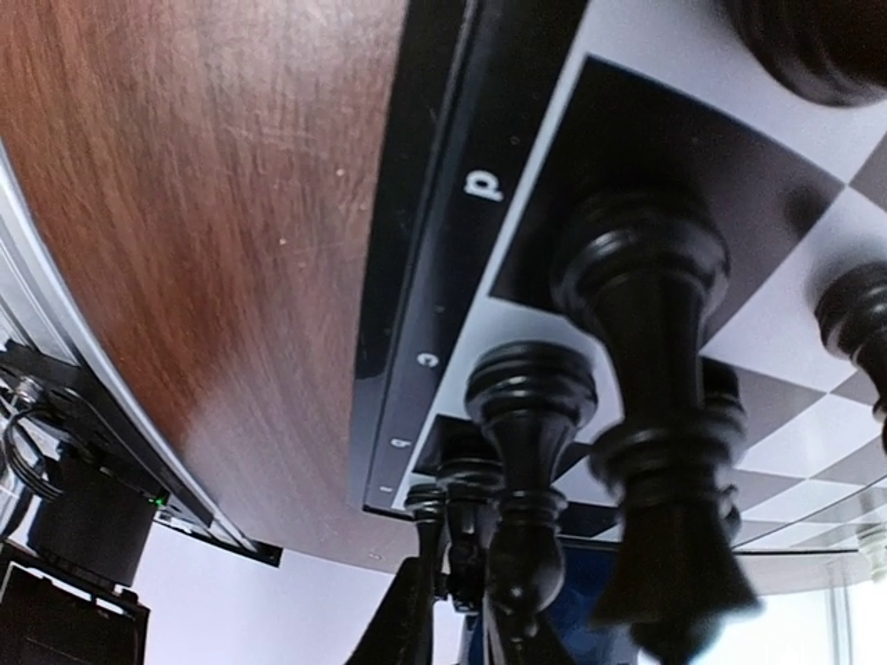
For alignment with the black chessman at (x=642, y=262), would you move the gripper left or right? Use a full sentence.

To bring the tool in line with the black chessman at (x=642, y=262), nudge it right.

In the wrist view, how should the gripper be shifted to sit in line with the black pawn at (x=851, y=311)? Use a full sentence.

The lateral and vertical move bringing the gripper in line with the black pawn at (x=851, y=311) is 0.047 m right and 0.072 m up.

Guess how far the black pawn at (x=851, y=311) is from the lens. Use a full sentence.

Looking through the camera, the black pawn at (x=851, y=311) is about 0.043 m away.

